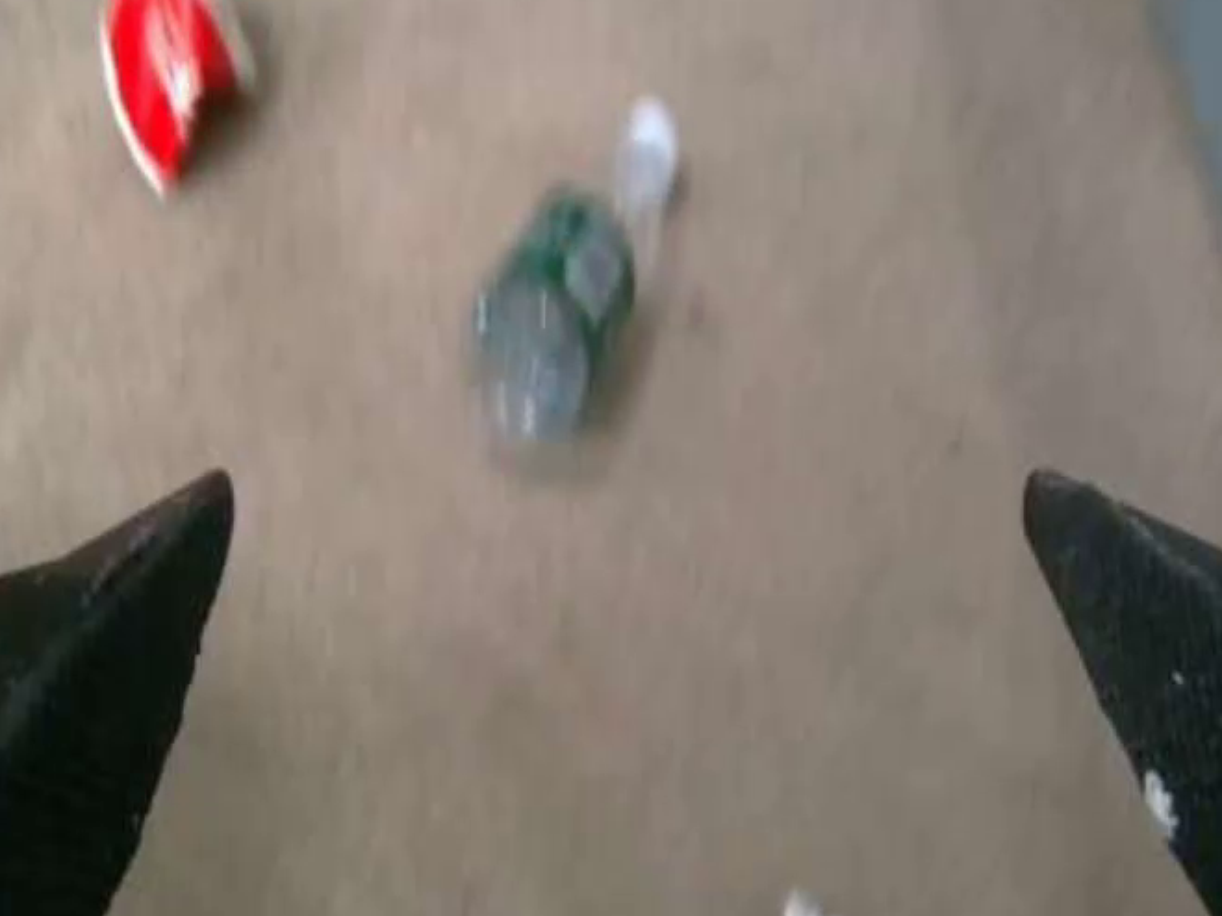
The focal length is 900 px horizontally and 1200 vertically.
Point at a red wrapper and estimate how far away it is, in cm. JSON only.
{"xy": [171, 34], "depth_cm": 52.9}
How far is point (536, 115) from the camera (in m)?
0.531
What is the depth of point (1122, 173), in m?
0.465
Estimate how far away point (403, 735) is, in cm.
35.4
